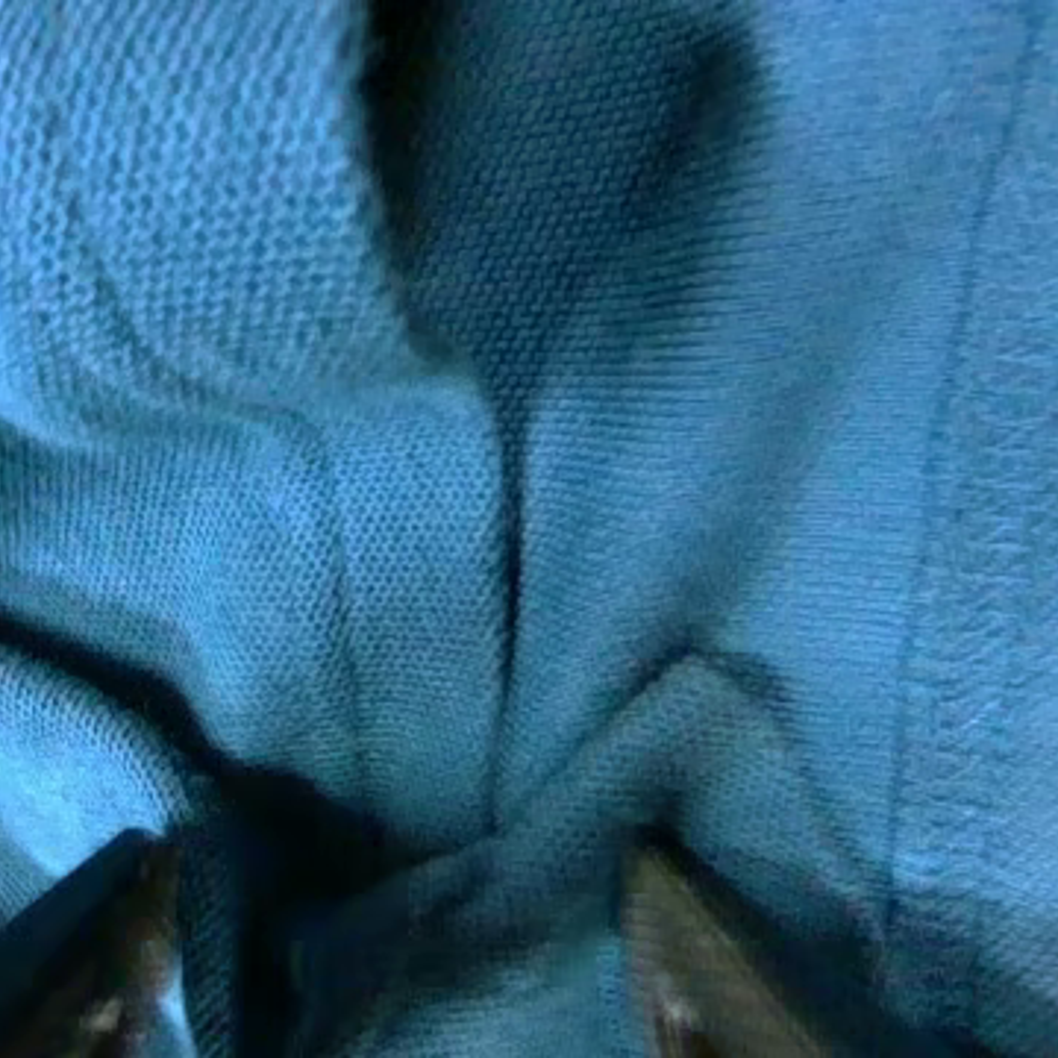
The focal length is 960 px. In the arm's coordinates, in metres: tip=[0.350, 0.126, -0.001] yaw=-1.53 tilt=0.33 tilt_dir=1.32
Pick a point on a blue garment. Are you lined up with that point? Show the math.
Blue garment: pixel (451, 439)
Where the gripper would land: (412, 846)
Offset right in the image ≈ 0.003 m
Offset up in the image ≈ 0.043 m
Image right, in the arm's axes = (cos(yaw), sin(yaw)) = (cos(-1.53), sin(-1.53)) = (0.041, -0.999)
Image up, in the arm's axes = (-sin(yaw), cos(yaw)) = (0.999, 0.041)
Move = offset right × image right + offset up × image up = 0.003 × (0.041, -0.999) + 0.043 × (0.999, 0.041) = (0.043, -0.001) m
New position = tip + move = (0.350, 0.126) + (0.043, -0.001) = (0.393, 0.125) m
Length of the move = √(0.043² + (-0.001)²) = 0.043 m
Lined up (within 0.02 m)? 0.043 ≥ 0.02, so no
